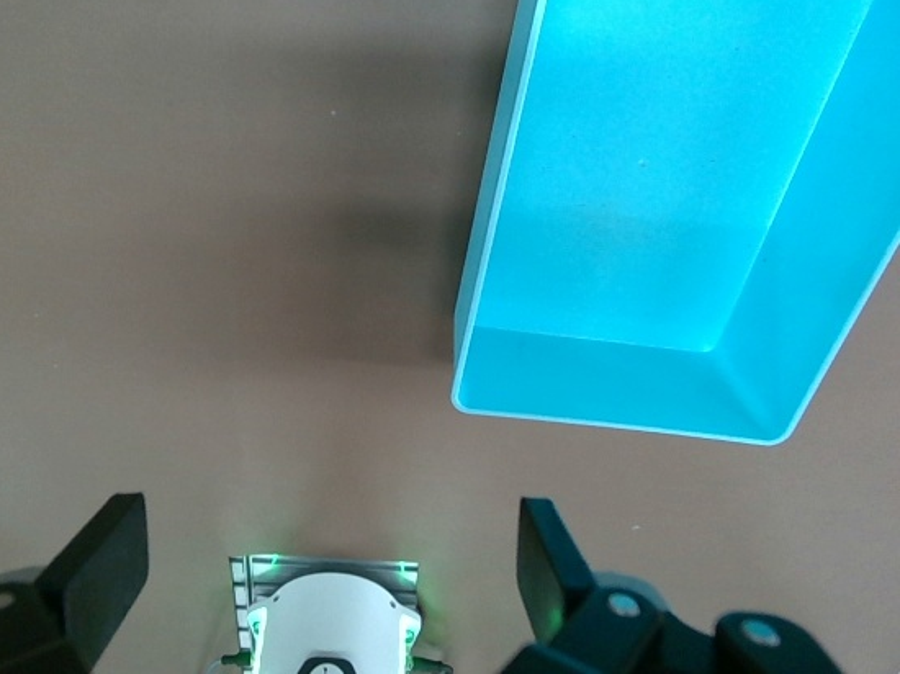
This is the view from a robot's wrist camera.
remaining TCP advance to the turquoise bin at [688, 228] (cm)? Answer in JSON. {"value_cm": 31.6}
The turquoise bin sideways from the fingers: how far (cm)? Answer in JSON. Positive means right. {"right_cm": 24.4}
